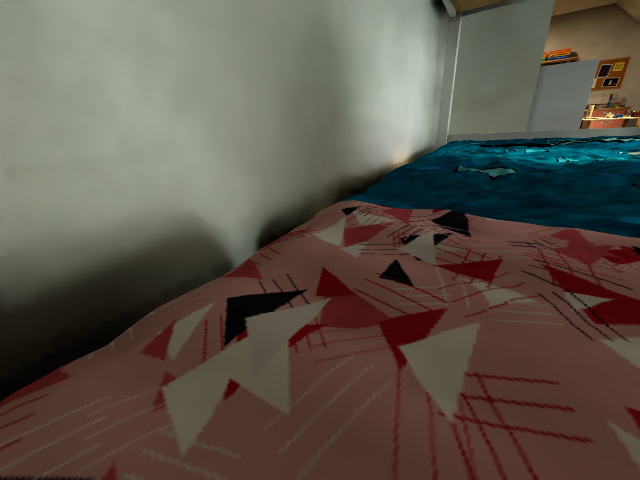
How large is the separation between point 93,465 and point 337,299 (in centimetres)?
9.0

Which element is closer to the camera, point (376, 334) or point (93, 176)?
point (376, 334)

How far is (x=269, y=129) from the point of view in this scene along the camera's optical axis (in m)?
0.503

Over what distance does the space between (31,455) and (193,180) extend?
370mm

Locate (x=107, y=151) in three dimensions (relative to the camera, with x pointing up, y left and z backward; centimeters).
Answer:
(9.9, 23.7, -29.7)

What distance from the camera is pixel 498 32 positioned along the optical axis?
1.839m

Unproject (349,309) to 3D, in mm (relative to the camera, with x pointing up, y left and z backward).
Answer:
(-30, -13, -116)

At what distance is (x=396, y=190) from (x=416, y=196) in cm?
7.1

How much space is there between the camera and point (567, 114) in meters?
1.838

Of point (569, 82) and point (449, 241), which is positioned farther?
point (569, 82)

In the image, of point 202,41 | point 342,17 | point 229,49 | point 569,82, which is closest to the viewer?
point 202,41

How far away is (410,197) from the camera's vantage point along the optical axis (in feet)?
1.634

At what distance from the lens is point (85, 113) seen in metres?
0.276

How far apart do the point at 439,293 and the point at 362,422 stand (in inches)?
2.72

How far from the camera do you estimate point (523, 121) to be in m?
1.940

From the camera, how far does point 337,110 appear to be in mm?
703

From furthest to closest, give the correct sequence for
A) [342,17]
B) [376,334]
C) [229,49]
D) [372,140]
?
1. [372,140]
2. [342,17]
3. [229,49]
4. [376,334]

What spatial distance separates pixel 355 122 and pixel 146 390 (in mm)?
839

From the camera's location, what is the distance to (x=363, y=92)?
0.817 m

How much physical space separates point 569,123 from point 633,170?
1794mm

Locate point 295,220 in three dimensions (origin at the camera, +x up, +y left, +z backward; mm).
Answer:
(45, 57, -619)

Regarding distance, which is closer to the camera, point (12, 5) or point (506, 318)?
point (506, 318)

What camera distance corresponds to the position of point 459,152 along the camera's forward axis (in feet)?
3.536
